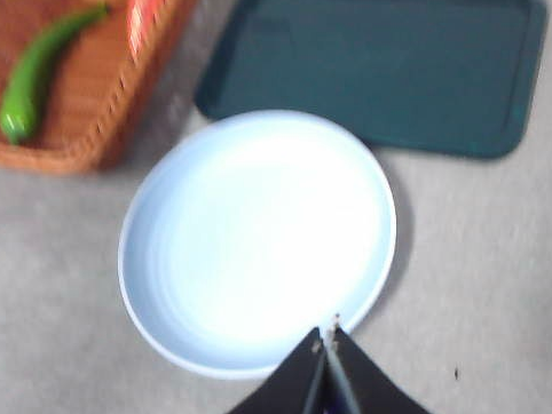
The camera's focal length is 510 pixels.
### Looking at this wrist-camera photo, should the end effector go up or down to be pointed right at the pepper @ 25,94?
up

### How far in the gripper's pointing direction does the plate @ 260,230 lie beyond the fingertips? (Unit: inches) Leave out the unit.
10.2

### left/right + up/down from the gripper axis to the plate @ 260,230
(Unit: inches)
left 2.0 / down 2.4

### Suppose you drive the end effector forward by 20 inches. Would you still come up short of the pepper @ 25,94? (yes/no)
no

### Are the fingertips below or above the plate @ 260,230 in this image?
below

